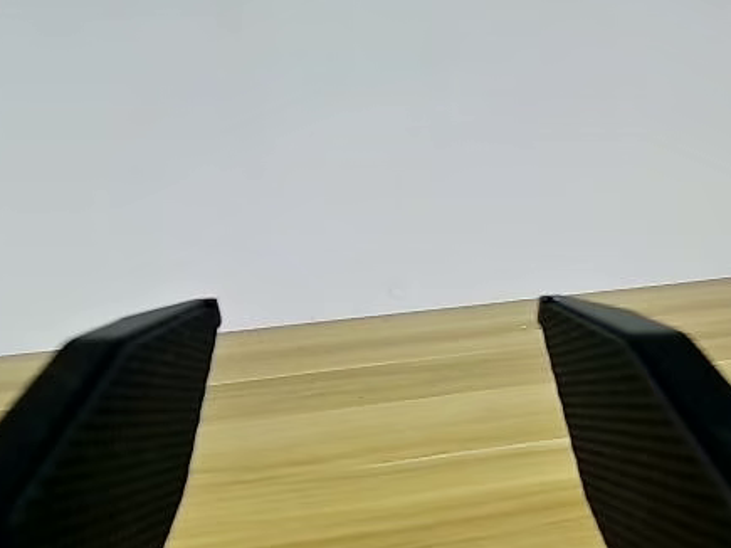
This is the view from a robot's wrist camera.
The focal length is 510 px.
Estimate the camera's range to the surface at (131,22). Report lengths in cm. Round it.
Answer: That's 62 cm.
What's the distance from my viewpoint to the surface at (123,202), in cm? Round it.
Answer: It's roughly 65 cm from the lens.
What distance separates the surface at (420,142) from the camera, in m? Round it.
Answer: It's about 0.69 m away.
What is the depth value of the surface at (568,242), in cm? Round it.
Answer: It's roughly 75 cm from the lens.
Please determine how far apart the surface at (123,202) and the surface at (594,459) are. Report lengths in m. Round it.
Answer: Roughly 0.68 m in a straight line.
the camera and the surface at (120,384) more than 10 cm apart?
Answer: nope
